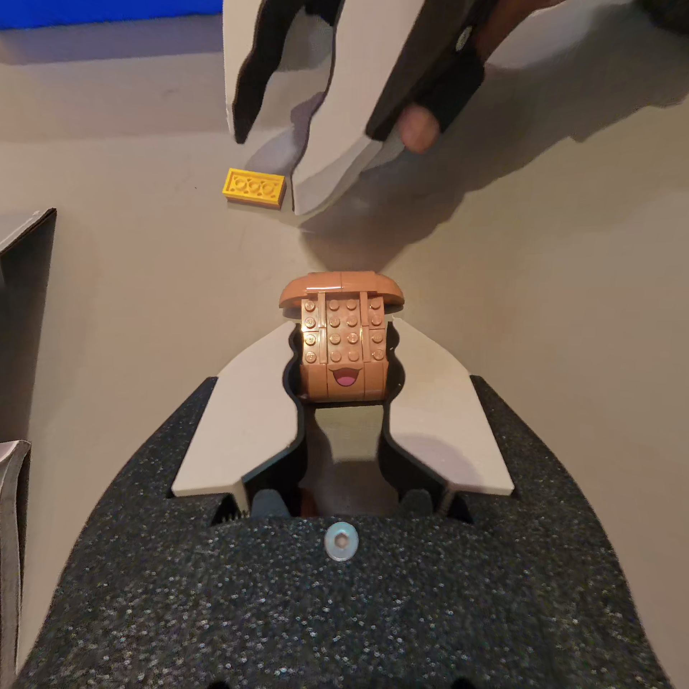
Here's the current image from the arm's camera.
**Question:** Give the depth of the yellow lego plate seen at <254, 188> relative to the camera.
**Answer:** 16cm

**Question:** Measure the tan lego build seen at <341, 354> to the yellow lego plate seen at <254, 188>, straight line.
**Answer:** 11cm

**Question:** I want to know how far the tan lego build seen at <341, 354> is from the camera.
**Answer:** 13cm

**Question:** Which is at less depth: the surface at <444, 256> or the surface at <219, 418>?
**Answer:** The surface at <219, 418>

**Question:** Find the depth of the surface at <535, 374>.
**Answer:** 14cm

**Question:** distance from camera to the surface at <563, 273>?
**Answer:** 15cm

